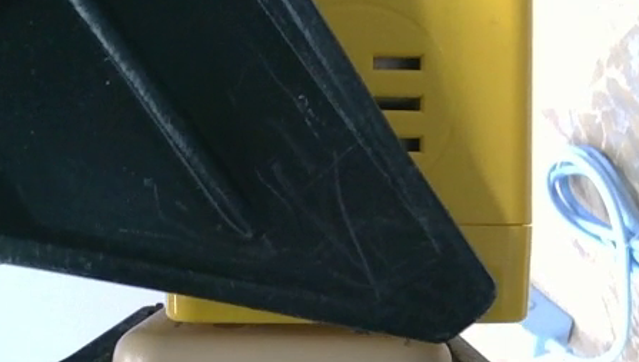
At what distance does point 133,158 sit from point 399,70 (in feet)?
0.144

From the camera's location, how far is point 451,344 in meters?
0.117

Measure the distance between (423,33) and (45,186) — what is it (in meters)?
0.060

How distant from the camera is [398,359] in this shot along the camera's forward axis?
9.4cm

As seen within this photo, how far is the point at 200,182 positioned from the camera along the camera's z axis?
0.082 meters

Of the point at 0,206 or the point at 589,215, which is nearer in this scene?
the point at 0,206

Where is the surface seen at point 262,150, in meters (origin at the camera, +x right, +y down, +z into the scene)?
(-0.008, -0.004, 0.082)

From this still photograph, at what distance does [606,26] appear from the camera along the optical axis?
41.1 centimetres

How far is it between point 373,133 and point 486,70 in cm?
2.7

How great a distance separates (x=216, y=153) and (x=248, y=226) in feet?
0.034

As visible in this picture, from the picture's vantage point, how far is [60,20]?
0.259 ft

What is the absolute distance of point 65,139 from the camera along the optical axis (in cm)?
8.0

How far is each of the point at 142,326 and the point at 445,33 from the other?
2.67 inches

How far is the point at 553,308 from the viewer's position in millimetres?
493

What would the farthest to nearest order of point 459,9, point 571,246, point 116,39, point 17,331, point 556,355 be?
point 17,331 > point 556,355 > point 571,246 > point 459,9 > point 116,39

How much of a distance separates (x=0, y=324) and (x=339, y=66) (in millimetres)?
689

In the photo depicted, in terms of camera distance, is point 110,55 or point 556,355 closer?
point 110,55

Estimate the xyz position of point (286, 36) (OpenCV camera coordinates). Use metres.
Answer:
(-0.004, -0.019, 0.082)

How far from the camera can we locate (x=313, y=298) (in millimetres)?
83

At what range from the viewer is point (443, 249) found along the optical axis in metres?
0.086

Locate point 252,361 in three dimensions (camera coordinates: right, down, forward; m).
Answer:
(-0.010, 0.028, 0.093)

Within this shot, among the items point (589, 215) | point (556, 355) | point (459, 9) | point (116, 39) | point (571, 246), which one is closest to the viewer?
point (116, 39)

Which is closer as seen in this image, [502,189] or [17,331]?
[502,189]
